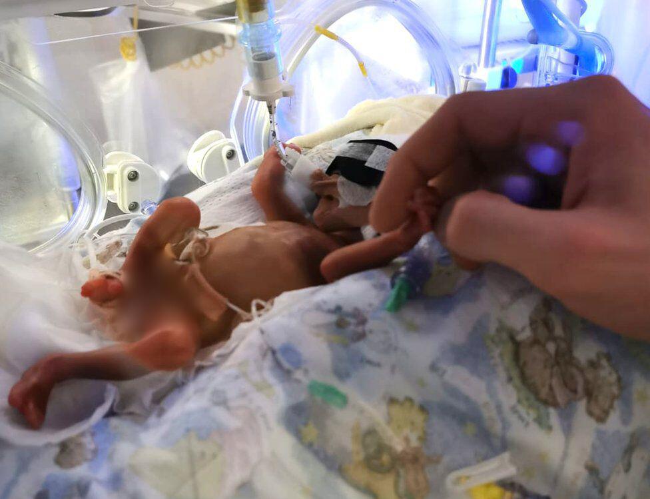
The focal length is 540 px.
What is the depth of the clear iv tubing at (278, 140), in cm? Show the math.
Opposite edges: (267, 101), (286, 169)
Real span ≈ 4.0 cm
Span in pixels = √((286 - 267)² + (169 - 101)²) = 71 px
Distance from the camera = focal length · real span / span in pixels = 540 · 4.0 / 71 = 30.4 cm
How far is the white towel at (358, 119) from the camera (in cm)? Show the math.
Opposite edges: (289, 142), (445, 98)
Real span ≈ 10.1 cm
Span in pixels = √((445 - 289)² + (142 - 98)²) = 162 px
Distance from the camera = focal length · real span / span in pixels = 540 · 10.1 / 162 = 33.7 cm
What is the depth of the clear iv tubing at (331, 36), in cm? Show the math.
Opposite edges: (283, 57), (363, 59)
Real span ≈ 5.5 cm
Span in pixels = √((363 - 283)² + (59 - 57)²) = 80 px
Distance from the camera = focal length · real span / span in pixels = 540 · 5.5 / 80 = 37.1 cm
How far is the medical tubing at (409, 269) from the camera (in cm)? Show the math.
Opposite edges: (432, 237), (387, 310)
Real span ≈ 3.0 cm
Span in pixels = √((432 - 387)² + (310 - 237)²) = 86 px
Distance from the camera = focal length · real span / span in pixels = 540 · 3.0 / 86 = 18.8 cm
